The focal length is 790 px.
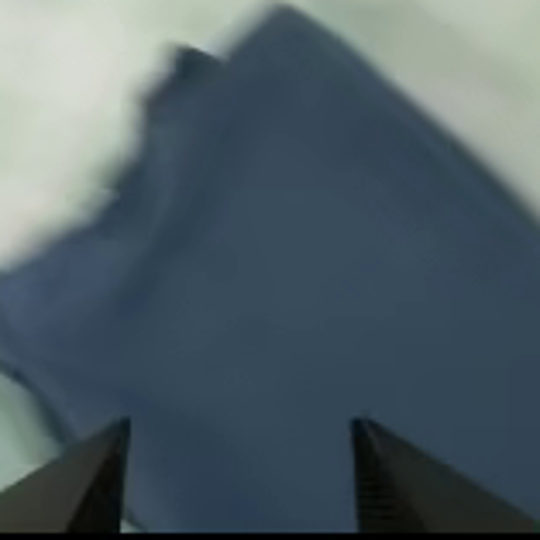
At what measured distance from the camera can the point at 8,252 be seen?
0.346 m

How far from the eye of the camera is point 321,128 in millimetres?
281

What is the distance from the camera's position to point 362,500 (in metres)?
0.188

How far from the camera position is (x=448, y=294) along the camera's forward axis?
0.256m

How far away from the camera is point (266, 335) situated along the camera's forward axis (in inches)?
11.20

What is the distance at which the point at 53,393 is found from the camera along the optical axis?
0.328 meters

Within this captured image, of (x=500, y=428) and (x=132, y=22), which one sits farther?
(x=132, y=22)

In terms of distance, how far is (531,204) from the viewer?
247 millimetres

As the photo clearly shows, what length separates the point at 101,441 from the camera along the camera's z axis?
0.574 feet

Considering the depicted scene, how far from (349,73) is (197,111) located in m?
0.062

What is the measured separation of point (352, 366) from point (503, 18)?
12.2 centimetres

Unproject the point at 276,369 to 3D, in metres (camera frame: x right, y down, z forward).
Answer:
(0.002, 0.036, 0.282)

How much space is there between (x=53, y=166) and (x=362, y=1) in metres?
0.147

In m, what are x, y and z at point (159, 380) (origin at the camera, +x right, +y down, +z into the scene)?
(-0.043, 0.043, 0.304)

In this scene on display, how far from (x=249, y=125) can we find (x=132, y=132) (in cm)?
5.4

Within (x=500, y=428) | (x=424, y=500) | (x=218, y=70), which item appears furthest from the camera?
(x=218, y=70)

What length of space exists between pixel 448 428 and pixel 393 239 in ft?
0.210

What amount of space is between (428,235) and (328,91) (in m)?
0.064

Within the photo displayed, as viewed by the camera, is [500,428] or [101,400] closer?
[500,428]

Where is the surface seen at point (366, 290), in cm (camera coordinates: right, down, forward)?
(3.3, 0.7, 26.9)

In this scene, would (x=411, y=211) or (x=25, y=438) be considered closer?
(x=411, y=211)

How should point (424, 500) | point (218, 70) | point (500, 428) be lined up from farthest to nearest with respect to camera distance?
point (218, 70) → point (500, 428) → point (424, 500)

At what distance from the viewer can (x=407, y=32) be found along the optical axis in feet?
0.888
